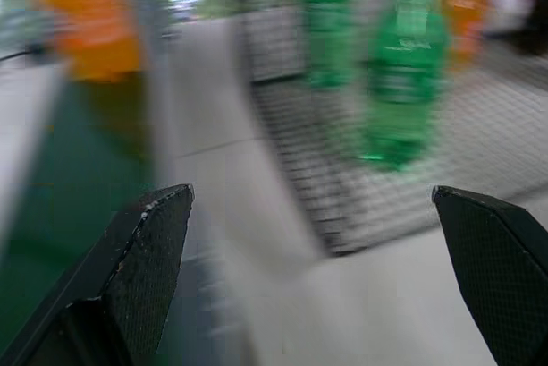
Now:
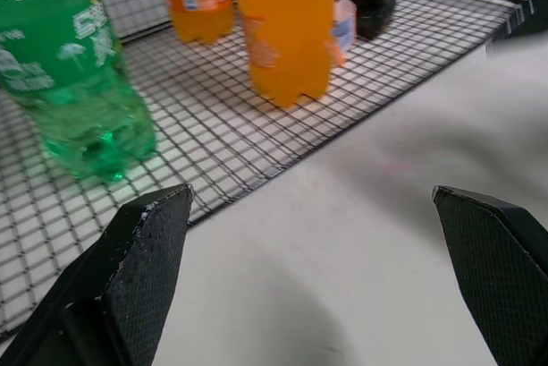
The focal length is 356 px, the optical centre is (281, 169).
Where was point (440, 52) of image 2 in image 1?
out of view
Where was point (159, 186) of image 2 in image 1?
[441, 184]
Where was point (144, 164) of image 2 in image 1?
[423, 164]
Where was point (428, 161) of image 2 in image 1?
out of view
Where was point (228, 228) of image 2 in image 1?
hidden
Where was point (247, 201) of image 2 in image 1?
hidden
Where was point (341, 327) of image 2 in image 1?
out of view
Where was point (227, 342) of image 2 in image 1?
hidden
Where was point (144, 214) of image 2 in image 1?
on the gripper
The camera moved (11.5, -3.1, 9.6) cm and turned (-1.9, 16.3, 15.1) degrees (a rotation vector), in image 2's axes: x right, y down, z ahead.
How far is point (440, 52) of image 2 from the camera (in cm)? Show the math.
In image 1: out of view, so can't triangulate
Depth ≈ 29.6 cm
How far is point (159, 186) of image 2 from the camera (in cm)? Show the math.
In image 1: (441, 184)
Lens distortion: small
With the camera's turn undone = (441, 184) rotated by (1.9, -16.3, -15.1) degrees = (329, 145)
Shift in x = 329 - 159 = 170 px
Pixels from centre = 329 - 281 = 48 px
Depth = (focal length × move right - pixels from centre × move ahead) / shift = (356 × 11.5 - 48 × 9.6) / 170 = (4094 - 460.8) / 170 = 3633.2 / 170 = 21.4 cm
